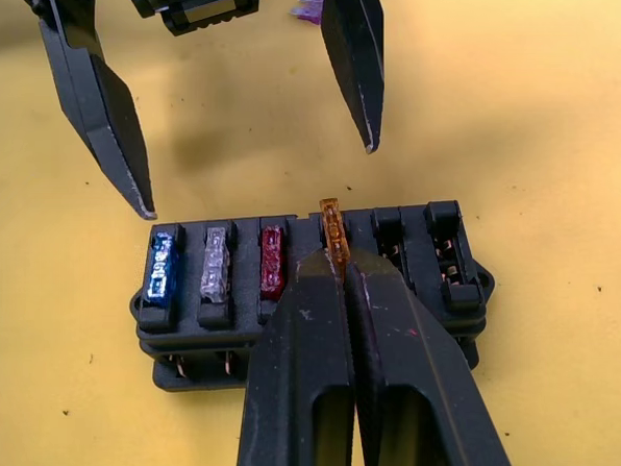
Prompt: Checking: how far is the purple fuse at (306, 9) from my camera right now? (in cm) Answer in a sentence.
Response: The depth is 19.2 centimetres.

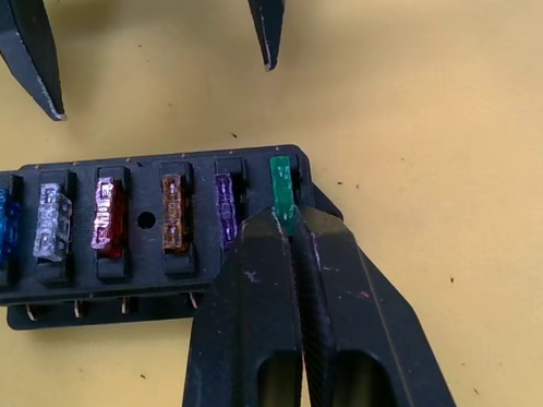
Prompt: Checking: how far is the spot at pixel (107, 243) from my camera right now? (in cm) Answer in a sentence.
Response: The depth is 10.4 centimetres.

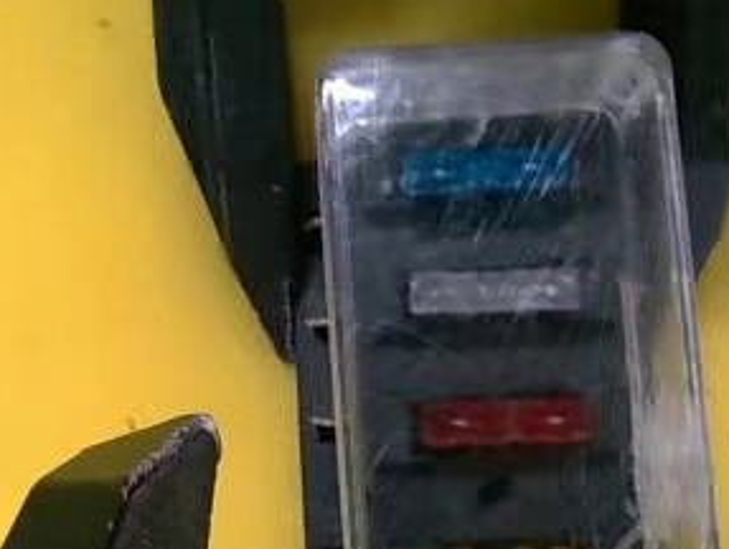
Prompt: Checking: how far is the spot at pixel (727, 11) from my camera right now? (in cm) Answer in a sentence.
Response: The depth is 12.2 centimetres.

